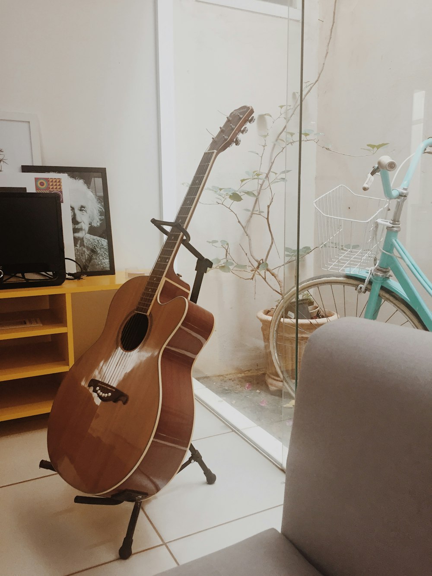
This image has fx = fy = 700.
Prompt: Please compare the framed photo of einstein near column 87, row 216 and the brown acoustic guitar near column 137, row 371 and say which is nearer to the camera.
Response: brown acoustic guitar

